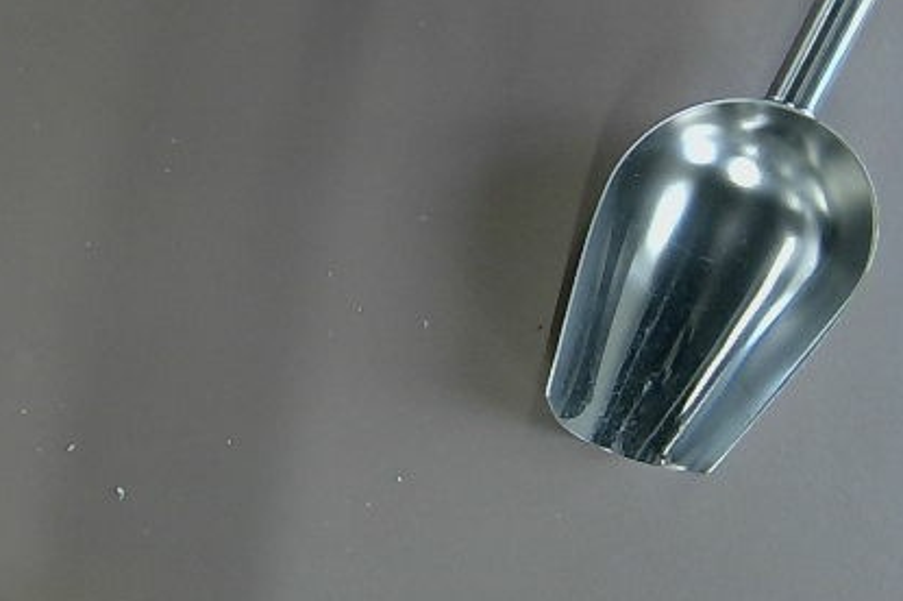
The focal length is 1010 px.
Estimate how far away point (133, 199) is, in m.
0.408
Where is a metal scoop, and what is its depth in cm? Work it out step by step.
Pixel: (734, 229)
Endpoints: (699, 106), (873, 236)
Apparent size = √((873 - 699)² + (236 - 106)²) = 217 px
True size ≈ 7.6 cm
Depth = focal length · true size / apparent size = 1010 · 7.6 / 217 = 35.4 cm
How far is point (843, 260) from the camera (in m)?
0.359
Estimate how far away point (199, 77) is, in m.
0.406
